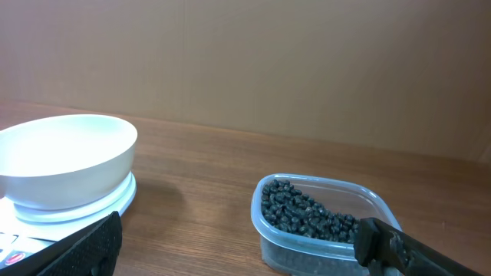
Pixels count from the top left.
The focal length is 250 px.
The answer for where the bowl seen at (65,156) is vertically in the image relative to the beads is up.
To reach the beads, the bowl seen at (65,156) would have to move horizontally in the image, toward the right.
